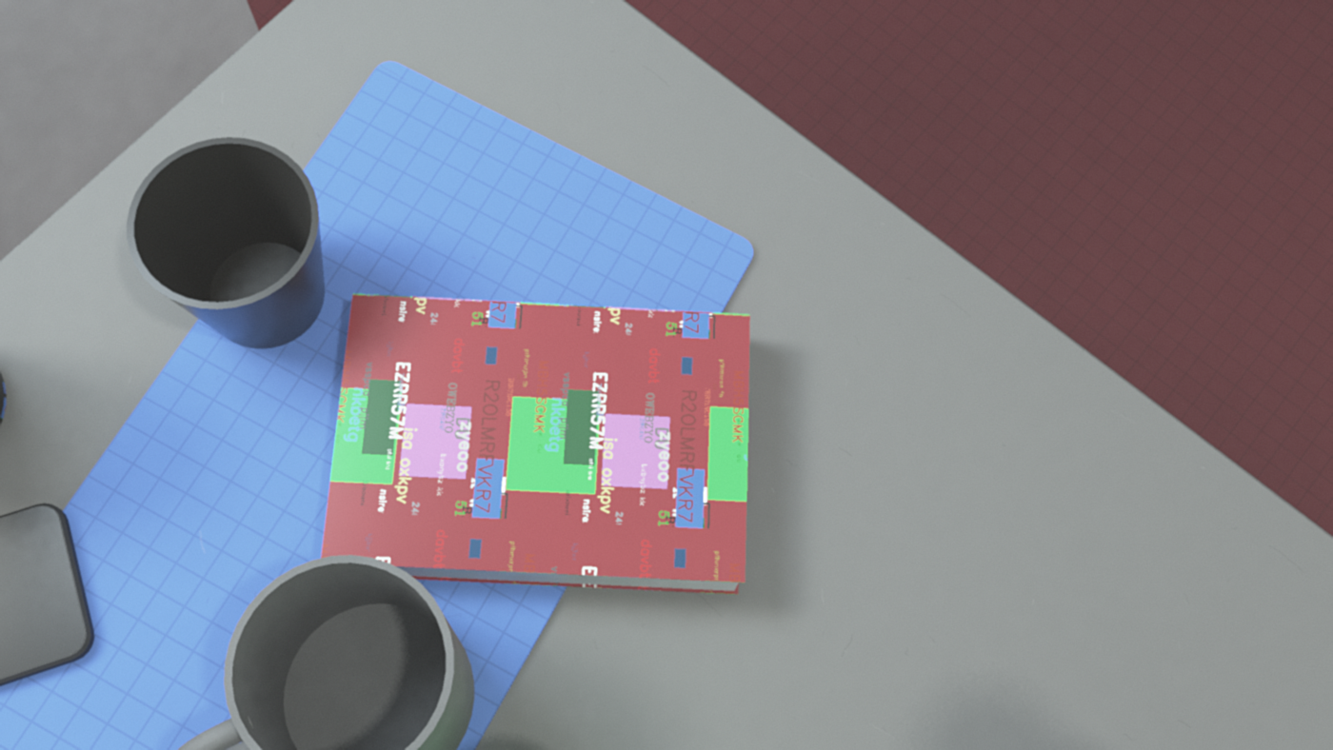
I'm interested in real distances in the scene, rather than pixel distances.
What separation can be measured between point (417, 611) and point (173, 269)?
19.0 centimetres

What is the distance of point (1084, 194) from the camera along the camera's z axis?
176.4 cm

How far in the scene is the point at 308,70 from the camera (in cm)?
72.3

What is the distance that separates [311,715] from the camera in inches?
24.08

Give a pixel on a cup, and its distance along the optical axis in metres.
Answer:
(232, 239), 0.672 metres

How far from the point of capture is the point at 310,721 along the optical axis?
0.61 meters

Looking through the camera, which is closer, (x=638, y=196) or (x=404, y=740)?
(x=404, y=740)

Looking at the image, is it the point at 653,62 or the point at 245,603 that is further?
the point at 653,62

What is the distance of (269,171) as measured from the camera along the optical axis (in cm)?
62.7

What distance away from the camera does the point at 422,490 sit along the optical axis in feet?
2.03

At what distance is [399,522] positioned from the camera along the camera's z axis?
615 millimetres

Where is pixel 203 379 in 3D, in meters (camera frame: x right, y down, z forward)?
(-0.219, 0.002, 0.663)

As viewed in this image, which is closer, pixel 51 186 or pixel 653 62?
pixel 653 62

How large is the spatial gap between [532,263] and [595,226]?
0.04 metres

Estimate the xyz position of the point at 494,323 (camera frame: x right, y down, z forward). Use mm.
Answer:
(-79, -24, 647)

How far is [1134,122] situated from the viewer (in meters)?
1.80

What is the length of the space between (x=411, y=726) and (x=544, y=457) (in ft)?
0.43

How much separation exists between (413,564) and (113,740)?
15.1 cm
